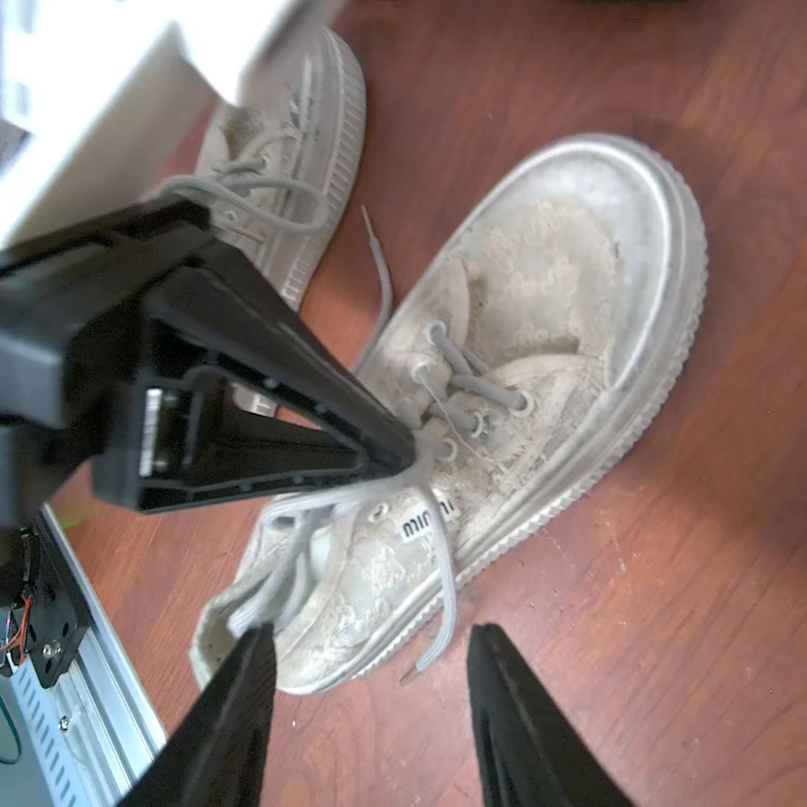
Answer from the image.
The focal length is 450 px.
### Along the tool's up/down axis, how far is the foreground shoe at pixel (528, 357) from the gripper's pointing line? Give it in mm.
30 mm up

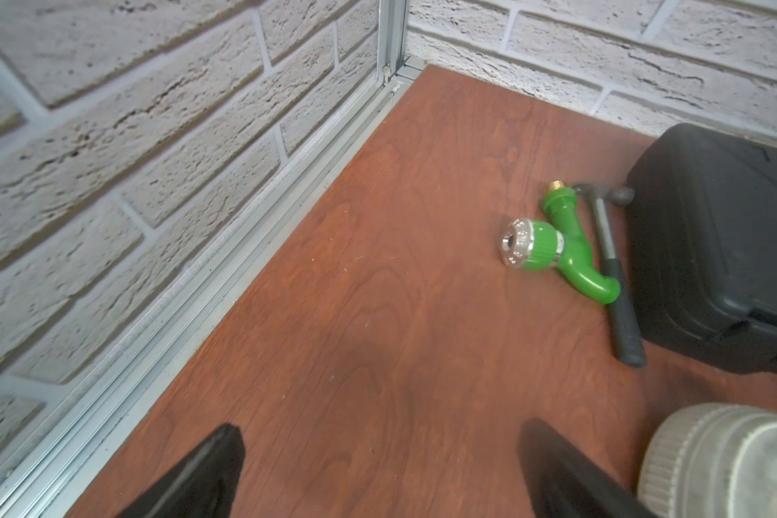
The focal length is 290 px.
### Along the tool's up/down axis, how far is the black plastic case at pixel (718, 213) from the gripper's pointing line? Give it in mm.
25 mm up

